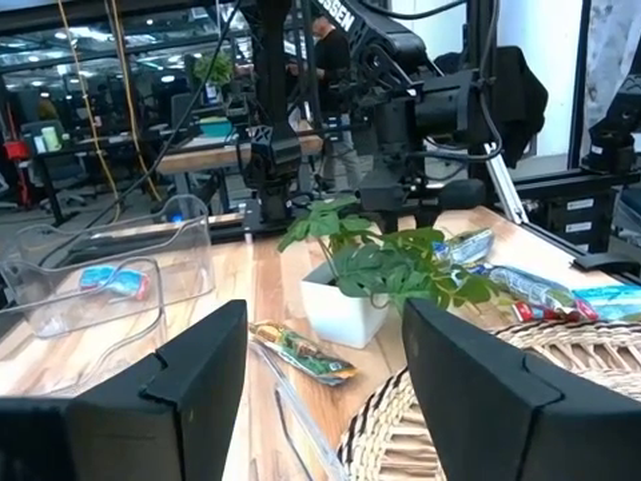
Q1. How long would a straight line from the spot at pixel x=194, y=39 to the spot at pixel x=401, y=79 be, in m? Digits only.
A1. 3.656

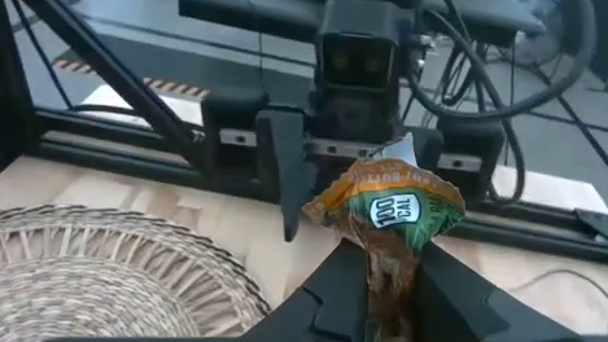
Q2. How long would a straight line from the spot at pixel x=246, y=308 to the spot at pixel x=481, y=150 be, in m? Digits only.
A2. 0.243

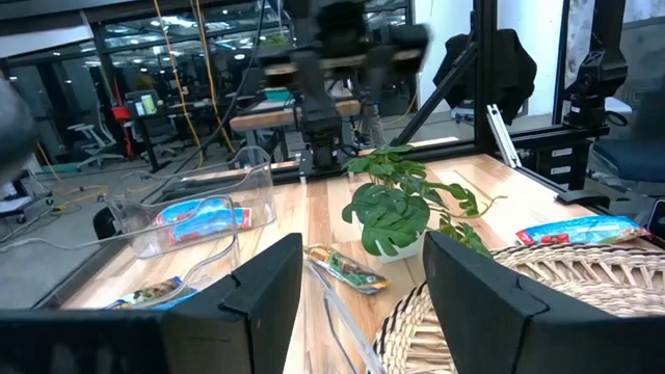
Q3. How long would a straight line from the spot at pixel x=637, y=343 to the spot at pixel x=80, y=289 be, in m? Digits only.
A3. 0.590

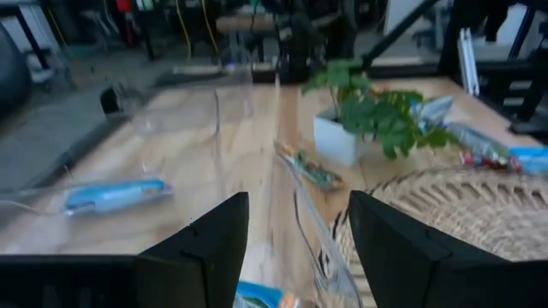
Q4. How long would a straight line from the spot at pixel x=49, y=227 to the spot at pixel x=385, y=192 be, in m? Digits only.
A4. 0.404

